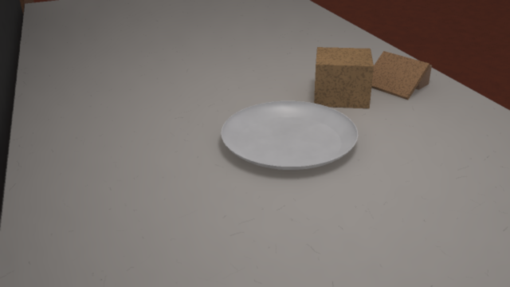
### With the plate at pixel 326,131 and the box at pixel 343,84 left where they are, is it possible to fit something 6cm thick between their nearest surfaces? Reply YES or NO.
NO

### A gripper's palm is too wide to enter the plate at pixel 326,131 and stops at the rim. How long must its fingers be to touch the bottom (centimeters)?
approximately 2cm

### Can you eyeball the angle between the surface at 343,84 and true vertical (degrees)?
approximately 0°

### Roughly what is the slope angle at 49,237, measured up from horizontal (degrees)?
approximately 0°

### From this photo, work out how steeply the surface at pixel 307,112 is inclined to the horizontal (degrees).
approximately 35°

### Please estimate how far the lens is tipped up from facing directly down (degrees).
approximately 60°

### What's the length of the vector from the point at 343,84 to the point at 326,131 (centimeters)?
approximately 12cm

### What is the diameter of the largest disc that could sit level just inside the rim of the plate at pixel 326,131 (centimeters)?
approximately 25cm

